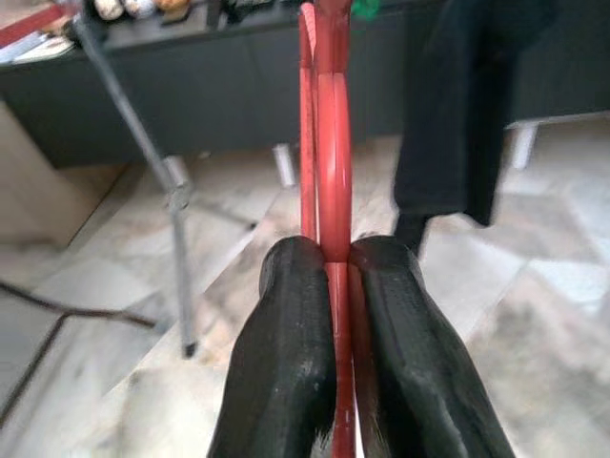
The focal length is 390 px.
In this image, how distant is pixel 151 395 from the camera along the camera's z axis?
33.89 inches

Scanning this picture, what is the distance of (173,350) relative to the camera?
3.055 feet

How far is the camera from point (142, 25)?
42.66 inches

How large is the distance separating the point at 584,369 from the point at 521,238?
35.2cm

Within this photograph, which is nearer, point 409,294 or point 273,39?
point 409,294

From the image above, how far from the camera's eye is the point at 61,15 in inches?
25.92

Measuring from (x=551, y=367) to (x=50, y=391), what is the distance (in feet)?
3.610

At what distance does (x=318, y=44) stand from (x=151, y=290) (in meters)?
1.107

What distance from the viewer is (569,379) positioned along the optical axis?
75.1cm

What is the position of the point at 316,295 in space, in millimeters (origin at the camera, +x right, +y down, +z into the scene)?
(1, 12, 70)

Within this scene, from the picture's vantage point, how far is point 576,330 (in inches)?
32.15

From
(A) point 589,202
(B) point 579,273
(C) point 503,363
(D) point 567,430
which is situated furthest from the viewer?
(A) point 589,202

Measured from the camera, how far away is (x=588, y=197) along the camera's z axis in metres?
1.065

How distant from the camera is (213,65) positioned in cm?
96.9

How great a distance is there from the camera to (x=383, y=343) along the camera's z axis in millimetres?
62

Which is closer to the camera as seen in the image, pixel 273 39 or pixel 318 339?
pixel 318 339

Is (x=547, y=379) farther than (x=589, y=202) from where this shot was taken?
No

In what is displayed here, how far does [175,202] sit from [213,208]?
15.5 cm

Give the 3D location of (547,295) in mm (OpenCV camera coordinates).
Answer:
(541, 152, 882)

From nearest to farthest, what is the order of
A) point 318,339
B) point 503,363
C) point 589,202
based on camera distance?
1. point 318,339
2. point 503,363
3. point 589,202

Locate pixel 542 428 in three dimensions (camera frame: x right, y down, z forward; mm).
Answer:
(418, 360, 696)

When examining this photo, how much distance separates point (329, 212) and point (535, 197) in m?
1.193

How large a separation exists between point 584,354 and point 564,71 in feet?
2.073
